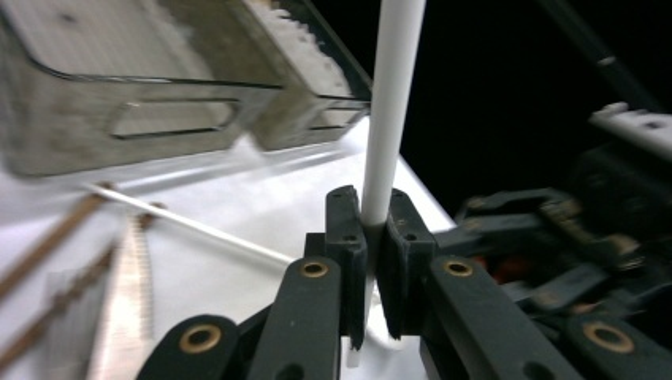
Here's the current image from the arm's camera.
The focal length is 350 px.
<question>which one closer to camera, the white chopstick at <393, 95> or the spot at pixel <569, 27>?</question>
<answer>The white chopstick at <393, 95>.</answer>
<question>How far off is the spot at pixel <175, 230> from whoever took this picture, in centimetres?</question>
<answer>About 21.6 centimetres.</answer>
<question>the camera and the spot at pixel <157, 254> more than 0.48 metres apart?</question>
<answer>No.</answer>
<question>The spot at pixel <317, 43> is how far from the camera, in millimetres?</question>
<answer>About 427 millimetres.</answer>
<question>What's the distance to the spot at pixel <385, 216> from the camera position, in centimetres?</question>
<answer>About 8.8 centimetres.</answer>
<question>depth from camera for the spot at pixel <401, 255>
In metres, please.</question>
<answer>About 0.076 metres.</answer>
